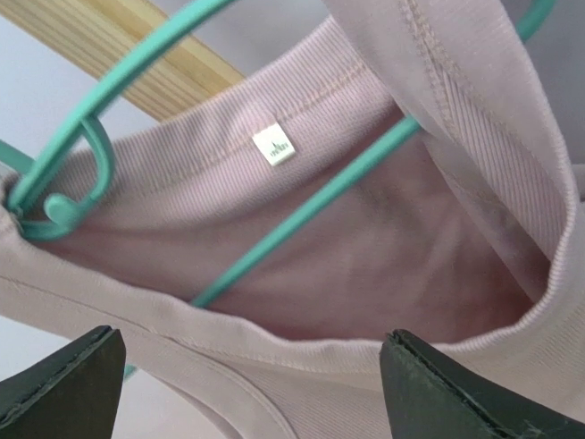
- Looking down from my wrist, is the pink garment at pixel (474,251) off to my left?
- no
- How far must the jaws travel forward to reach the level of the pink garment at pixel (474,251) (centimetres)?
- 11.4 centimetres
